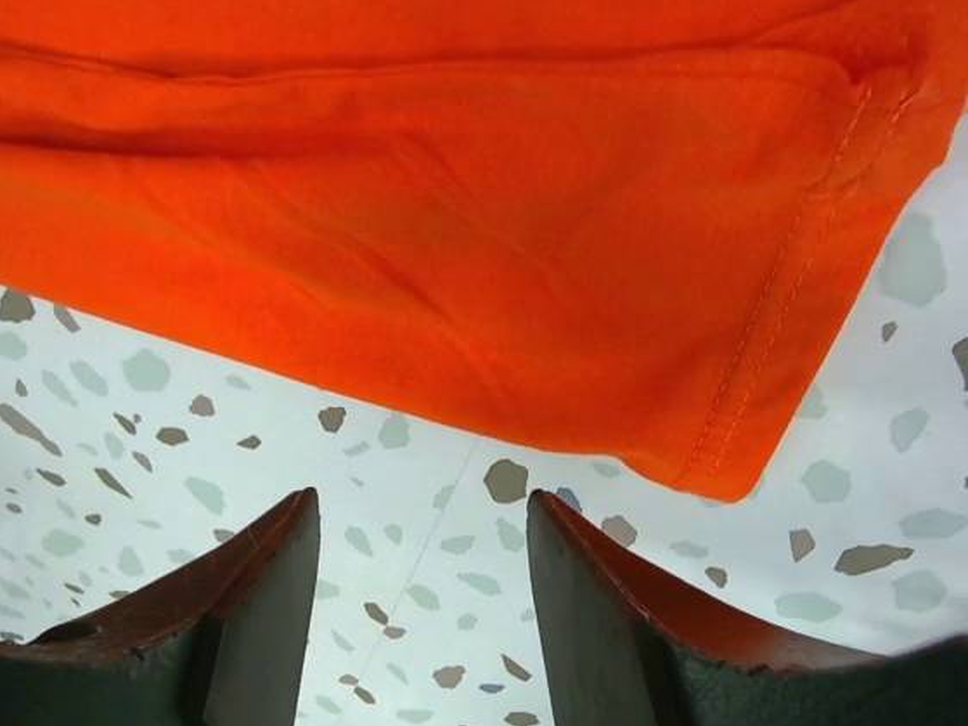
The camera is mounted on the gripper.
What lateral offset do the fingertips have to make up to be aligned with the orange cloth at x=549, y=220 in centimeters?
3.0cm to the right to line up with the orange cloth.

How far should the end effector advance along its axis to be level with the orange cloth in centimeters?
Looks like 5.8cm.

